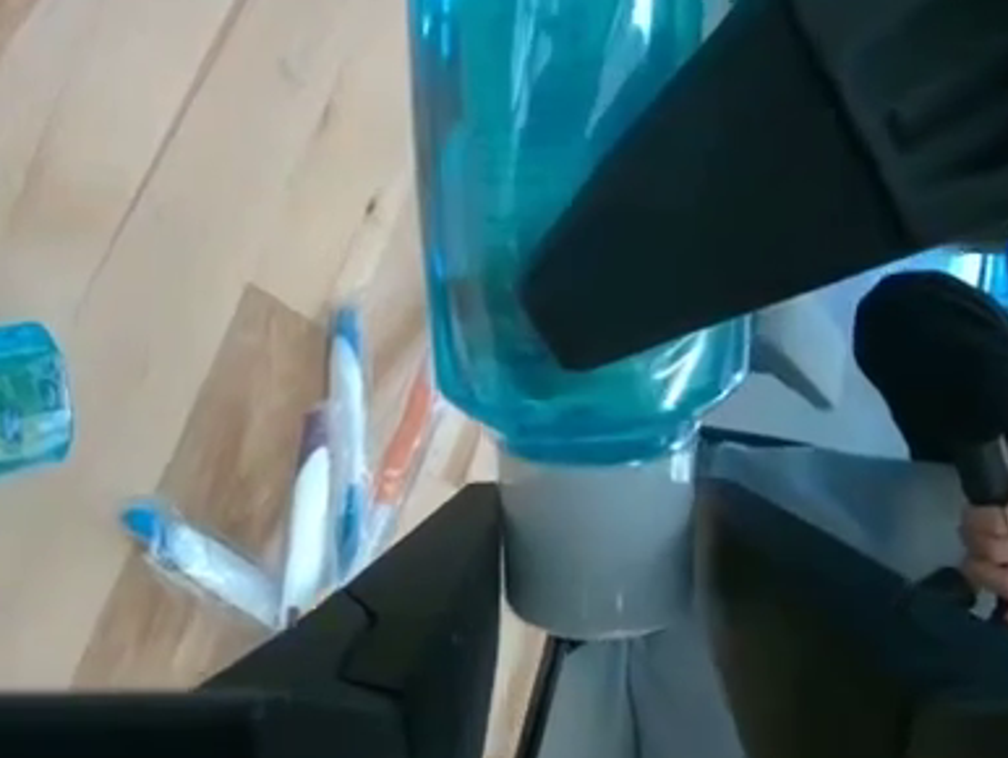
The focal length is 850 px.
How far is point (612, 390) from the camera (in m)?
0.093
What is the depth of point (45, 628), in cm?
21.9
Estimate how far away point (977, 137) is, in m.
0.077
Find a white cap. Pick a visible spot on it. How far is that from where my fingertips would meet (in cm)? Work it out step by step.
Where the fingertips would meet: pixel (608, 504), depth ≈ 11.0 cm
White cap: pixel (596, 518), depth ≈ 9.6 cm
Forward = object depth − fingertip depth = 9.6 − 11.0 = -1.4 cm
Right of the fingertips ≈ -0.3 cm
Down from the fingertips ≈ -0.1 cm
Distance = √(forward² + right² + down²) = √((-1.4)² + (-0.3)² + (-0.1)²) = 1.4 cm
